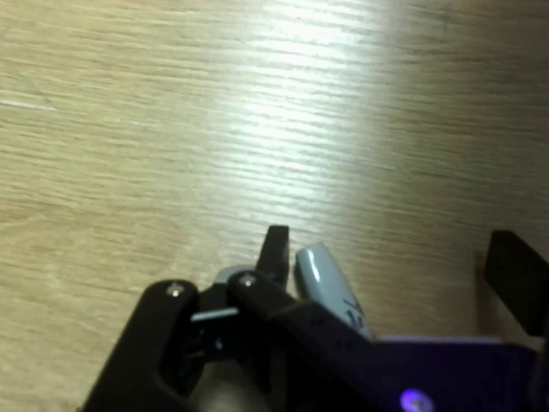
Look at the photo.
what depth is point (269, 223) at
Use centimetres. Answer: 18.2 centimetres
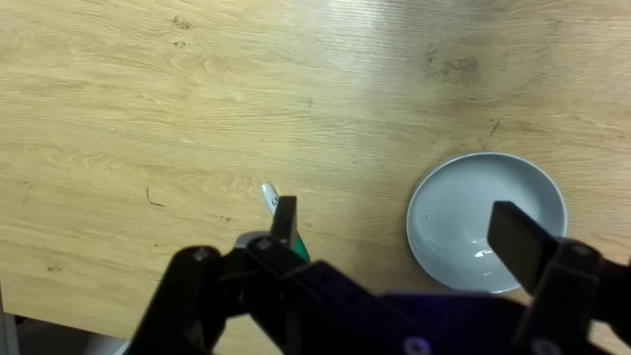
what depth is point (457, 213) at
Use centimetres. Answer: 49.2 centimetres
